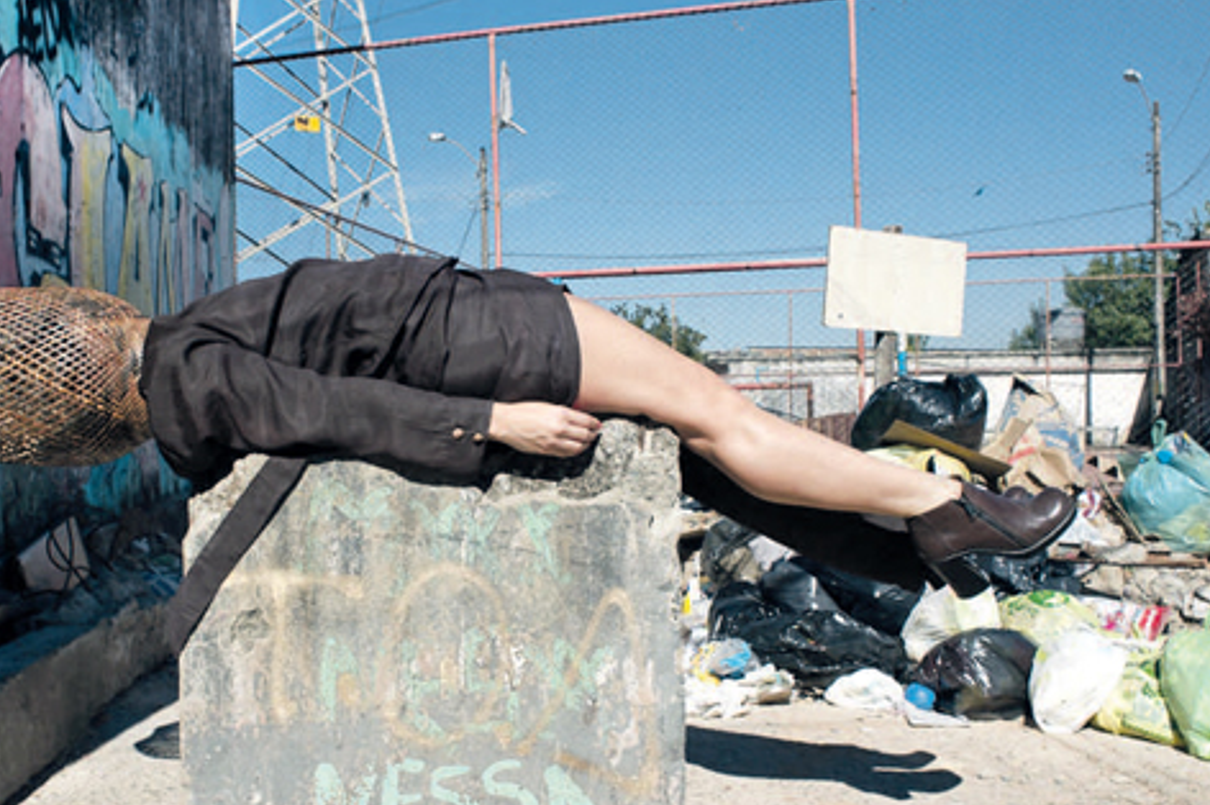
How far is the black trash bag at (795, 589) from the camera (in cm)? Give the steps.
Opposite edges: (774, 564), (842, 612)
Physical span ≈ 39.4 cm
Apparent span = √((842 − 774)² + (612 − 564)²) = 83 px
Focal length ≈ 1020 px
Distance = focal length × physical span ÷ apparent span = 1020 × 39.4 ÷ 83 = 484.2 cm
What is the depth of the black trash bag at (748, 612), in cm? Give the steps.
Opposite edges: (709, 611), (781, 611)
Physical span ≈ 34.2 cm
Apparent span = 781 − 709 = 72 px
Distance = focal length × physical span ÷ apparent span = 1020 × 34.2 ÷ 72 = 484.5 cm
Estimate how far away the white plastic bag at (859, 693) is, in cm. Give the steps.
Opposite edges: (823, 693), (904, 693)
Physical span ≈ 32.5 cm
Apparent span = 904 − 823 = 81 px
Distance = focal length × physical span ÷ apparent span = 1020 × 32.5 ÷ 81 = 409.3 cm
